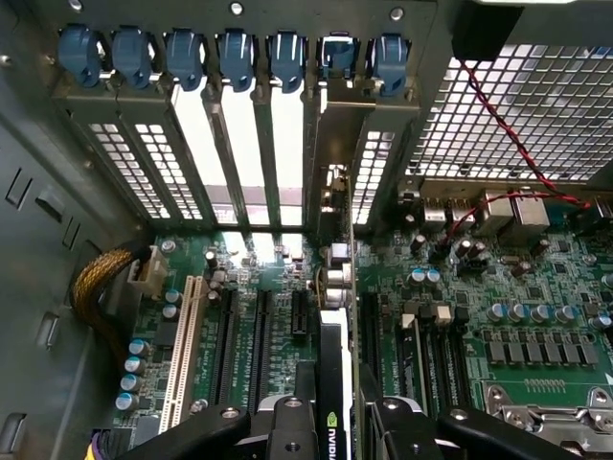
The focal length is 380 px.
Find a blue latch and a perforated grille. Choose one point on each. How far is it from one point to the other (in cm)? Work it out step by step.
Blue latch: pixel (78, 50), depth ≈ 14.2 cm
Perforated grille: pixel (552, 91), depth ≈ 16.8 cm
Offset across the image ≈ 19.8 cm
Depth offset = 16.8 − 14.2 = 2.6 cm
Straight-line distance = √(offset across the image² + depth offset²) = √(19.8² + 2.6²) = 20.0 cm
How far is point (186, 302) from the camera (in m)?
0.212
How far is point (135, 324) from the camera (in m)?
0.218
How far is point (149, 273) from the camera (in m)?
0.207
